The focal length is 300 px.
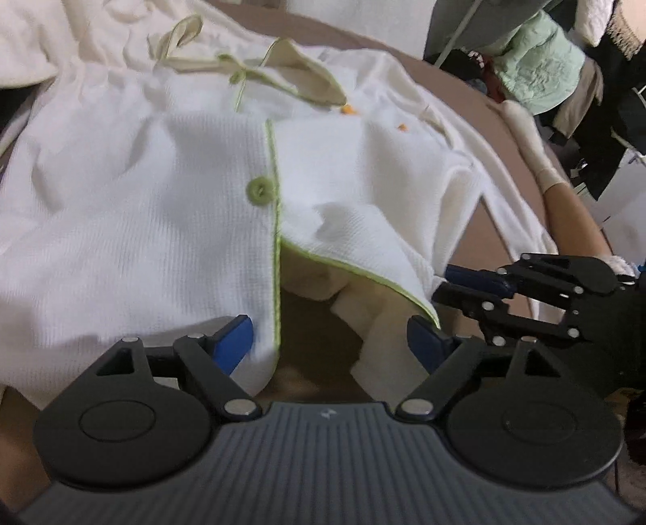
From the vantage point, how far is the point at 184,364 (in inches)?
3.12

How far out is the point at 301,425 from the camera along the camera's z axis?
5.7 cm

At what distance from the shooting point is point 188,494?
0.036 m

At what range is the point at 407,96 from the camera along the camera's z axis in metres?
0.387

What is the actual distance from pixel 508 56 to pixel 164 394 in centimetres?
144.6

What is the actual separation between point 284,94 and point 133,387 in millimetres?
322

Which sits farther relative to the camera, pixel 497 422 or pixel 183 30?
pixel 183 30

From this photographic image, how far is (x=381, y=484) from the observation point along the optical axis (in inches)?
1.62

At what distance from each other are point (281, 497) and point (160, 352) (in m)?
0.068

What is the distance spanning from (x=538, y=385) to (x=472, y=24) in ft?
4.040

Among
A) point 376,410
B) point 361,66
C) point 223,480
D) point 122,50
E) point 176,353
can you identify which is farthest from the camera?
point 361,66

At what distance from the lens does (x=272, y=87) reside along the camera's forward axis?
298mm

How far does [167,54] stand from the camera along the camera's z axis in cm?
26.3

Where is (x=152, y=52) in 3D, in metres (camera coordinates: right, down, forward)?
(-0.222, -0.270, 0.267)

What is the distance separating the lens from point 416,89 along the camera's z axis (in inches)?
15.28

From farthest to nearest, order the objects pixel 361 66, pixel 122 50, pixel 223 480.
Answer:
pixel 361 66 → pixel 122 50 → pixel 223 480

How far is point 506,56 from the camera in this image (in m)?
0.875

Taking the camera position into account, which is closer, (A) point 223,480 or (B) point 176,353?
(A) point 223,480

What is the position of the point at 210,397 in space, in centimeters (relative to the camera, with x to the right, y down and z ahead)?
(-2.8, 3.3, 6.6)

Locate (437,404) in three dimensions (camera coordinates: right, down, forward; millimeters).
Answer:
(26, 33, 63)

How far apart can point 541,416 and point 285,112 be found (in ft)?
1.036
